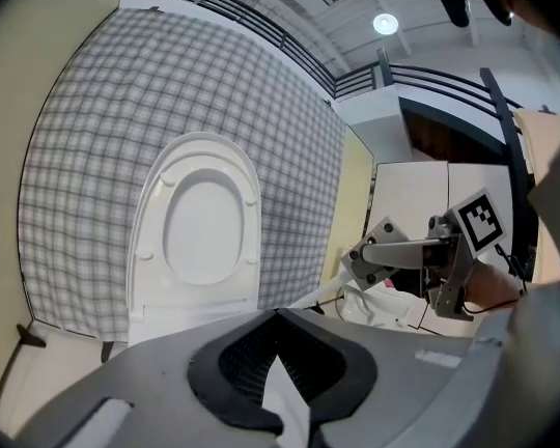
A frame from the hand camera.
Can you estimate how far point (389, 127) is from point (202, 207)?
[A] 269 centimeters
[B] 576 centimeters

[A]

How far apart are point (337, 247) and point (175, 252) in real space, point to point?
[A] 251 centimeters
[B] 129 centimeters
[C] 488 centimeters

[B]

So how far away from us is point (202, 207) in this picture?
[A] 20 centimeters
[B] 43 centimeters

[B]

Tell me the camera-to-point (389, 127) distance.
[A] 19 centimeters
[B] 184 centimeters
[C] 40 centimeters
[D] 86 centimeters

[B]

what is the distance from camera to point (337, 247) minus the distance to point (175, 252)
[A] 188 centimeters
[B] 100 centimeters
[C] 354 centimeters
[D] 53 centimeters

[B]

